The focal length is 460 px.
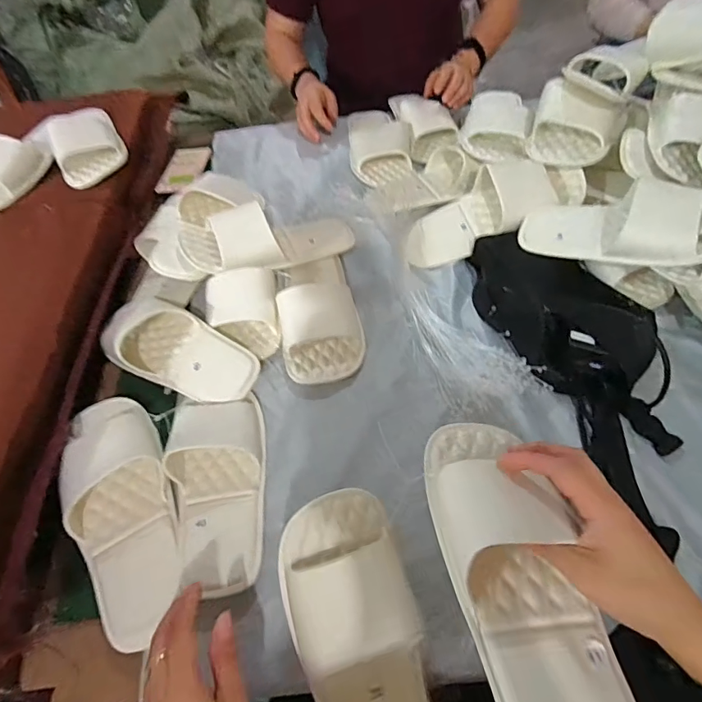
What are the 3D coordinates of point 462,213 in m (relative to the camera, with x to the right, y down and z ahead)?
(0.168, -0.208, 0.696)

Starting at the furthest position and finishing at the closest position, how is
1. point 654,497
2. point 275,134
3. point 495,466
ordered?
point 275,134 → point 654,497 → point 495,466

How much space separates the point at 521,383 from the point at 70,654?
515 mm

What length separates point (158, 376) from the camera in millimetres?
569

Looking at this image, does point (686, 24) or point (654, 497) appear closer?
point (654, 497)

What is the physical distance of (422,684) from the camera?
1.237 feet

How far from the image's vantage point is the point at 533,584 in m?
0.318

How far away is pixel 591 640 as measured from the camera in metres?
0.297

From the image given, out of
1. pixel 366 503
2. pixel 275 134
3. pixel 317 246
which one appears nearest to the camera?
pixel 366 503

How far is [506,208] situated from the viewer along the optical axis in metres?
0.635

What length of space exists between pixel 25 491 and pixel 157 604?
159 millimetres

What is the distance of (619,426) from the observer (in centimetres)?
49.5

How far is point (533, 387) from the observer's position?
1.736 ft

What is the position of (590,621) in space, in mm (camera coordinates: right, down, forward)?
(159, 180, 306)

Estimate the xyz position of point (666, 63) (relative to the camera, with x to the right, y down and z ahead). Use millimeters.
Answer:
(429, -391, 627)

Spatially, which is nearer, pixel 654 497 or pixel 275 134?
pixel 654 497

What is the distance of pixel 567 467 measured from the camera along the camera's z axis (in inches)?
12.73

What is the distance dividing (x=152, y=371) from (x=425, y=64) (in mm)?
909

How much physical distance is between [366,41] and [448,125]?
1.197ft

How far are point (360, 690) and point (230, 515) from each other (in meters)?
0.191

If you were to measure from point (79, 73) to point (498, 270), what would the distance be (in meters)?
1.984

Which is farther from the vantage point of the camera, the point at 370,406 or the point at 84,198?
the point at 84,198

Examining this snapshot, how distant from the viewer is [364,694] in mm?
375
